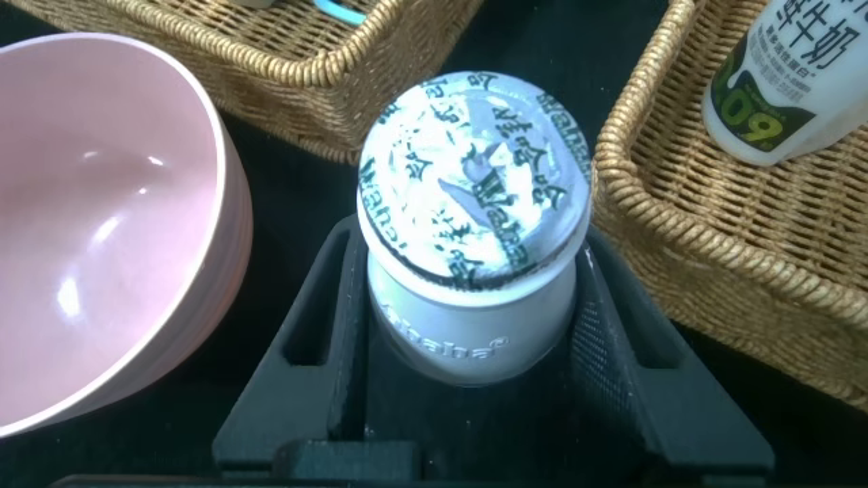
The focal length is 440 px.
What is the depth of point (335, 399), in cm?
7.5
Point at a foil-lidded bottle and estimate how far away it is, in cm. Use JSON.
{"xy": [475, 195], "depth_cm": 7.2}
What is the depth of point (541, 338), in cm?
9.8
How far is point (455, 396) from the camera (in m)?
0.184
